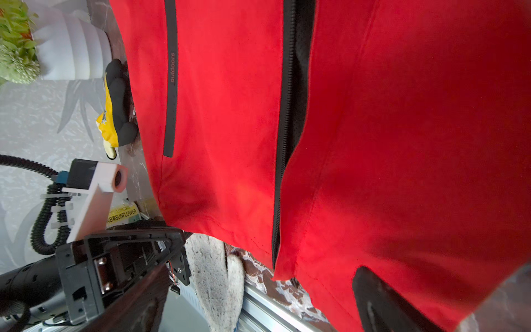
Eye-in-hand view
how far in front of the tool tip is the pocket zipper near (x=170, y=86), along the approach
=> 0.173 metres
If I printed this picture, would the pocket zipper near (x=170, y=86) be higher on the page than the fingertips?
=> yes
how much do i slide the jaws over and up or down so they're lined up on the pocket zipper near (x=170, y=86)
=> left 0.099 metres, up 0.069 metres
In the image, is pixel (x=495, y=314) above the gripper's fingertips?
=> no
